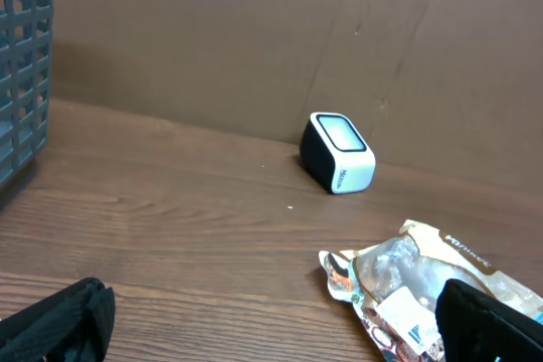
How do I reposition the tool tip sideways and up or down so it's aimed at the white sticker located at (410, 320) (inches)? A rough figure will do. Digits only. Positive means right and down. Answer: (5, 6)
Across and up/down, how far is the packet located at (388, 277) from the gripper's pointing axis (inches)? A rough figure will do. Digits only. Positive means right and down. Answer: (5, 6)
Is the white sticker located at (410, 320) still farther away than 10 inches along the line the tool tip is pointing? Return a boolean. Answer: False
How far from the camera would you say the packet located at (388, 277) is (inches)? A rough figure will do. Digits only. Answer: 13
